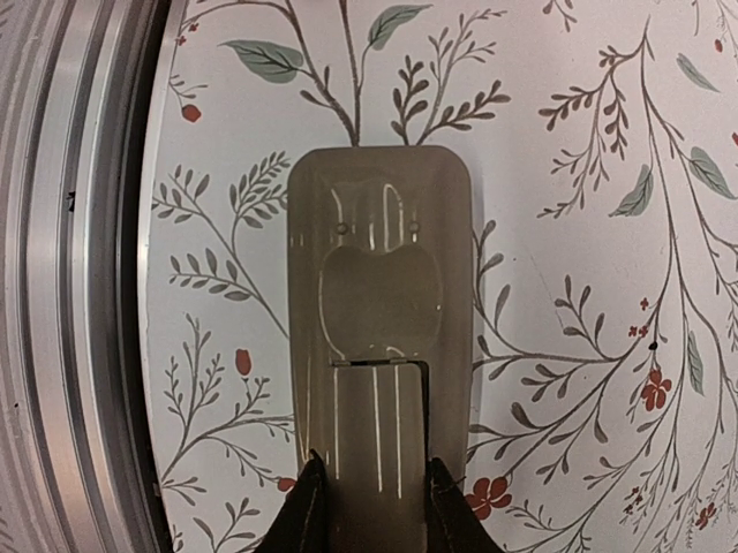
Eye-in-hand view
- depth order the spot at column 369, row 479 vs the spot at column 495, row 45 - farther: the spot at column 495, row 45
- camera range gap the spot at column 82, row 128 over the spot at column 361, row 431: 3.8 centimetres
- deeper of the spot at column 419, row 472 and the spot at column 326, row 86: the spot at column 326, row 86
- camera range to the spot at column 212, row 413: 12.0 centimetres
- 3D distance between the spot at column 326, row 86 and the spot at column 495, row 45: 6.0 centimetres
